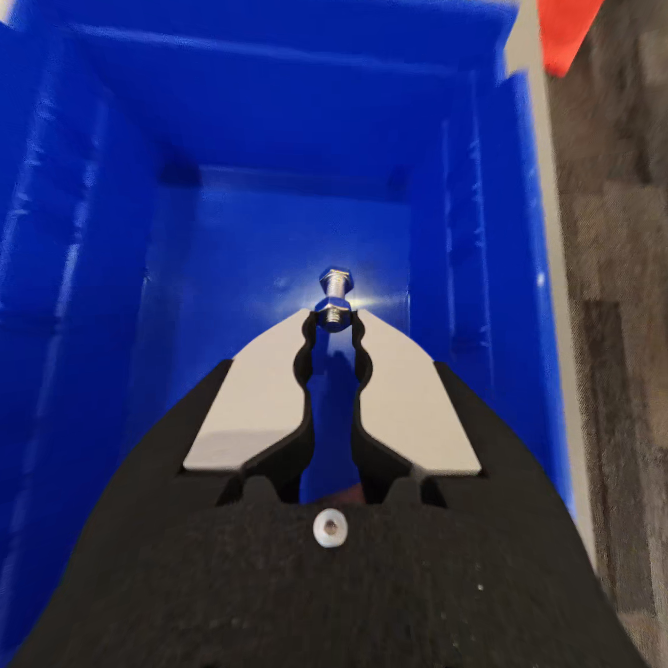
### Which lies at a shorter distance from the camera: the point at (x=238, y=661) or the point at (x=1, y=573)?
the point at (x=238, y=661)

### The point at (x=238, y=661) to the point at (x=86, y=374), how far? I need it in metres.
~0.164 metres

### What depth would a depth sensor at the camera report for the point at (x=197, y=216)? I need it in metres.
~0.199 metres

